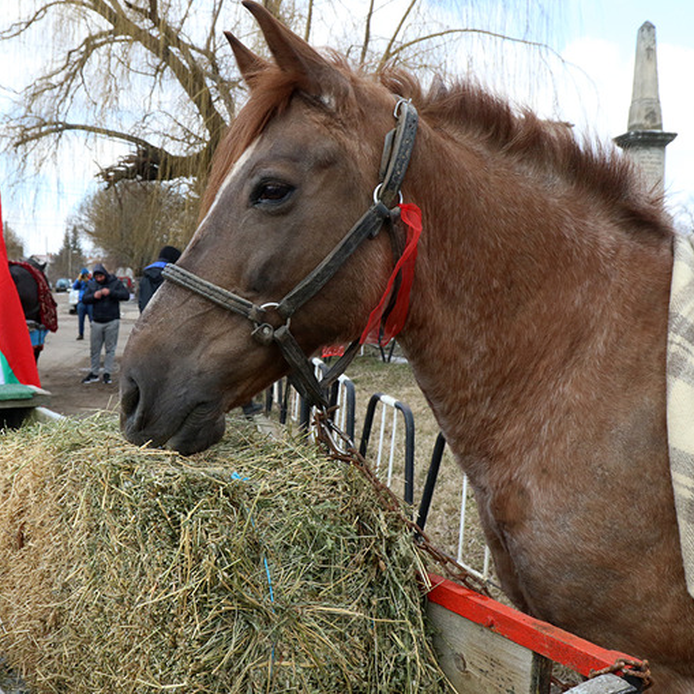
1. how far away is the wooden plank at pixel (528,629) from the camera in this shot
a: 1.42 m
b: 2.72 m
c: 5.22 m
a
